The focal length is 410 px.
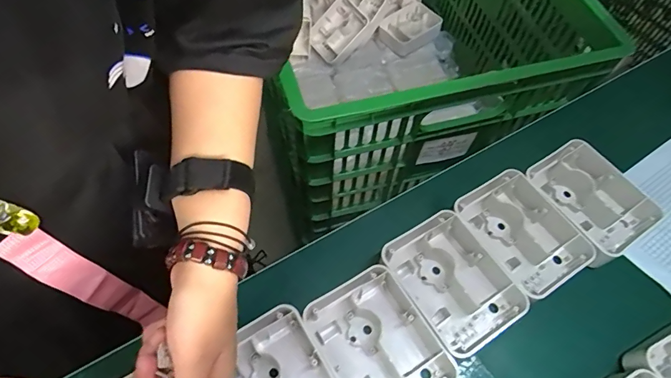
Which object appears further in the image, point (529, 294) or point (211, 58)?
point (529, 294)

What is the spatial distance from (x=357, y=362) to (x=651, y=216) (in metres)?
0.356

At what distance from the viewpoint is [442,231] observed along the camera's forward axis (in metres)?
0.464

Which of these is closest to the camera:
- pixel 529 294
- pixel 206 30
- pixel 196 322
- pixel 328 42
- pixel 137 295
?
pixel 196 322

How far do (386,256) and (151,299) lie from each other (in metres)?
0.272

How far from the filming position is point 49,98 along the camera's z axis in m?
0.192

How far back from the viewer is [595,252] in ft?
1.392

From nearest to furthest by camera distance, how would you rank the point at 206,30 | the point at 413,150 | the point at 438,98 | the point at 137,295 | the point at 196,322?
the point at 196,322 < the point at 206,30 < the point at 137,295 < the point at 438,98 < the point at 413,150

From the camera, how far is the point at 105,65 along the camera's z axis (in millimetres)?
208

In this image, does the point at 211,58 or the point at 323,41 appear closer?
the point at 211,58

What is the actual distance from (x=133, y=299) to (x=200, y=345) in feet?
0.820

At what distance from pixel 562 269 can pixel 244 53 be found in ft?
1.278

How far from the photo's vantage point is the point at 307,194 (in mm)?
646

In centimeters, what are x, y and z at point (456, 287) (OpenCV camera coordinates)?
(12.6, 10.3, 42.9)

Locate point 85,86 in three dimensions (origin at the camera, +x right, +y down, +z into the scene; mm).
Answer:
(-124, -51, 204)

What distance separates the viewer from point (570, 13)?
2.013 ft

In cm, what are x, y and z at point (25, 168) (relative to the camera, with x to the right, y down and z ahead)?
(-16.1, -1.1, 21.4)

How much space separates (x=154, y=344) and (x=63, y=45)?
17.9cm

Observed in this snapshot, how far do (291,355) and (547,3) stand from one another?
0.647 meters

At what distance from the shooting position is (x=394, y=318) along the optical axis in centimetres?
42.0

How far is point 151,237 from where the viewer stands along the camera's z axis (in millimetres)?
305

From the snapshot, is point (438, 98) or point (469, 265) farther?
point (438, 98)

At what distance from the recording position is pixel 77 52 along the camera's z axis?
0.191m
